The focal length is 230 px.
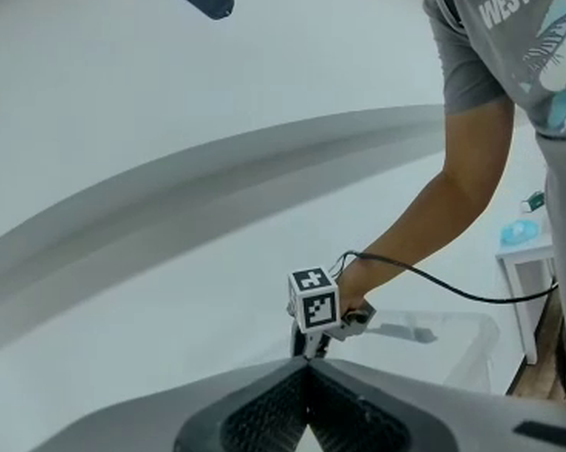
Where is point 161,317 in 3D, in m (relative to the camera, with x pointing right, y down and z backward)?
(-0.268, 0.193, -0.460)

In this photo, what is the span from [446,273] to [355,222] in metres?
0.42

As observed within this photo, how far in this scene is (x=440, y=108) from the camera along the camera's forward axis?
2.430 ft

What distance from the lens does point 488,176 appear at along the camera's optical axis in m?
0.27

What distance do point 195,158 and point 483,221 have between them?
117.0cm

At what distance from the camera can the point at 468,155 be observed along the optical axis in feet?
0.91

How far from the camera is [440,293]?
676mm

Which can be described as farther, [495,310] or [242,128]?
[495,310]

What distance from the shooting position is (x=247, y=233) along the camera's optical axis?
1.825 ft

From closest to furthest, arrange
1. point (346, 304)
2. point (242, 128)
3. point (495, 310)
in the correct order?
point (346, 304) → point (242, 128) → point (495, 310)

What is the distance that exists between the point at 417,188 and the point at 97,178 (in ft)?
2.98

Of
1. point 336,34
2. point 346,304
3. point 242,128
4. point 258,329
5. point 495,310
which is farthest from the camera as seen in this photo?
point 495,310

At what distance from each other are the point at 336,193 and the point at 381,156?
25.2 centimetres

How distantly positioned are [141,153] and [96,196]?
0.12 meters

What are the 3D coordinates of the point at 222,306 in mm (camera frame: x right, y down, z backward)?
(-138, 179, -502)

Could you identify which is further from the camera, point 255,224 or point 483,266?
point 483,266

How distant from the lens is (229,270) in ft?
1.72

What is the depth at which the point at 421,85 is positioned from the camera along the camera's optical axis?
671 millimetres

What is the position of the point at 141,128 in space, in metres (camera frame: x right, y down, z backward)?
(-0.255, -0.175, -0.377)

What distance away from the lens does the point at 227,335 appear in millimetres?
489

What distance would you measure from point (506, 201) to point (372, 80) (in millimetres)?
1117

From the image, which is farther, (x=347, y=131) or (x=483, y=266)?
(x=483, y=266)

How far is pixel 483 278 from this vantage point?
0.77m
